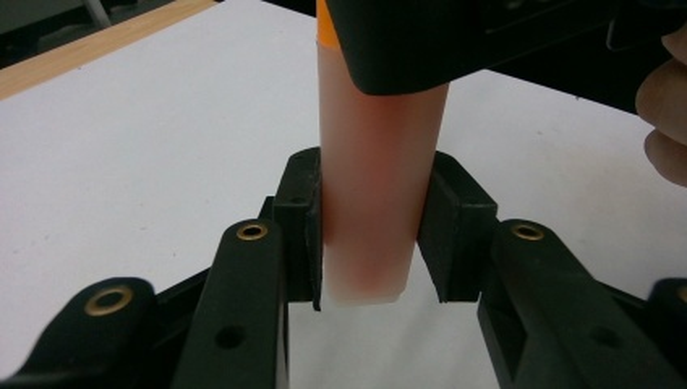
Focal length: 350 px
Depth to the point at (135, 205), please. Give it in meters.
0.210
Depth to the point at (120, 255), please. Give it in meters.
0.188
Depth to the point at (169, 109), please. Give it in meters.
0.271
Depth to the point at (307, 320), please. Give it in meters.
0.165
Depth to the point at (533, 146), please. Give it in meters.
0.239
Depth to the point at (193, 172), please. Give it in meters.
0.228
